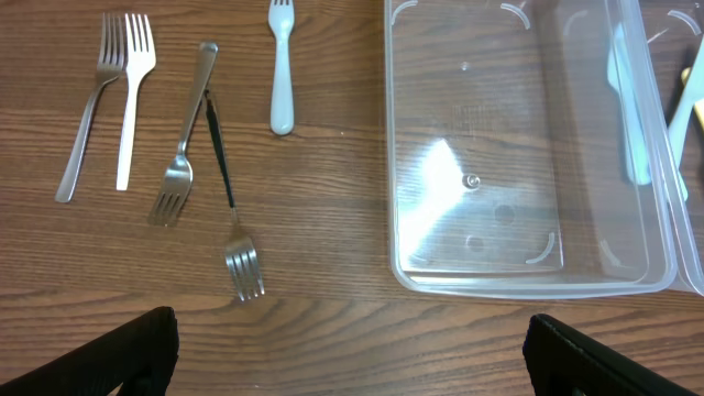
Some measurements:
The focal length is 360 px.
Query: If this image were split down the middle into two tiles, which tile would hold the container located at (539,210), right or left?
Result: right
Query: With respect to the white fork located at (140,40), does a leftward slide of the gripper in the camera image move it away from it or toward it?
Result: toward it
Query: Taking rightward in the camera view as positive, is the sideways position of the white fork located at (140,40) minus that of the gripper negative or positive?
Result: negative
